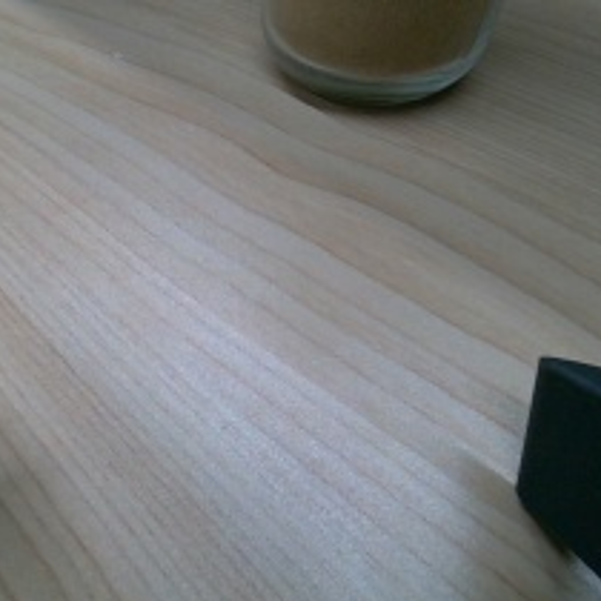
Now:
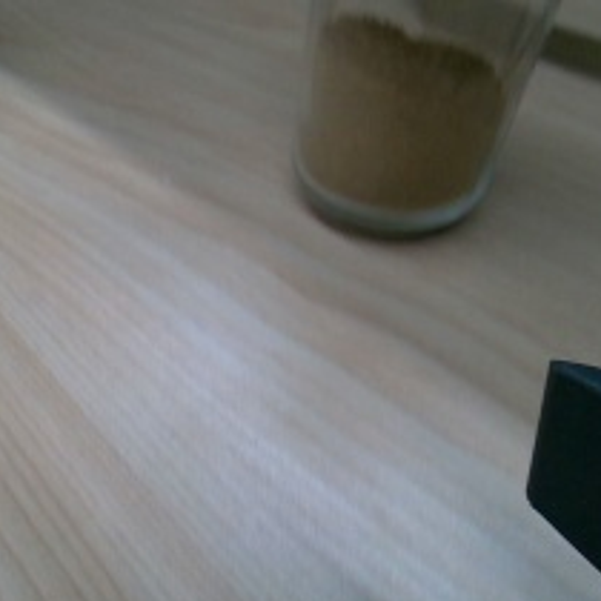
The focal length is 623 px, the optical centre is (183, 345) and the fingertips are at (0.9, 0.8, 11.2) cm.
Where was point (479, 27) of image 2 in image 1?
out of view
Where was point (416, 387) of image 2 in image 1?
[410, 268]
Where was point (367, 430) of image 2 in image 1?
[356, 316]
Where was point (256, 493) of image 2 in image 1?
[225, 391]
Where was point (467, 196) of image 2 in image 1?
[461, 62]
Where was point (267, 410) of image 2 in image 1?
[234, 294]
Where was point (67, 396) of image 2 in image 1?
out of view
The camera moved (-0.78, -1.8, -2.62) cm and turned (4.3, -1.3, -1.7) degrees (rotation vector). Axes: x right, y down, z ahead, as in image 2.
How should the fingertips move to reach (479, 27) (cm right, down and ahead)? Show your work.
Match in image 1: out of view, so can't triangulate
Estimated depth ≈ 17.6 cm
Right of the camera = (x - centre x) * depth / focal length = (479 - 183) * 17.6 / 623 = 8.4 cm
Down from the camera = (y - centre y) * depth / focal length = (27 - 345) * 17.6 / 623 = -9.0 cm
From the fingertips = (right, down, depth) - fingertips = (8.4, -9.0, 17.6) - (0.9, 0.8, 11.2) = (7.5, -9.8, 6.4) cm
Is that point where the fingertips would close? no
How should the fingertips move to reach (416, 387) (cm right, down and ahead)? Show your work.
Match in image 1: (410, 268)
Lens distortion: small
Without the rotation = (410, 268) rotated by (-4.3, 1.3, 1.7) degrees = (426, 322)
Shift in y = 322 - 387 = -65 px
Pixels from centre = 322 - 345 = -23 px
Depth = (focal length * move down - pixels from centre * move ahead) / shift = (623 * (-1.8) - (-23) * (-2.62)) / (-65) = (-1121.4 - 60.26) / (-65) = -1181.66 / (-65) = 18.2 cm
Right of the camera = (x - centre x) * depth / focal length = (416 - 183) * 18.2 / 623 = 6.8 cm
Down from the camera = (y - centre y) * depth / focal length = (387 - 345) * 18.2 / 623 = 1.2 cm
From the fingertips = (right, down, depth) - fingertips = (6.8, 1.2, 18.2) - (0.9, 0.8, 11.2) = (5.9, 0.4, 7.0) cm
Is that point where the fingertips would close? no
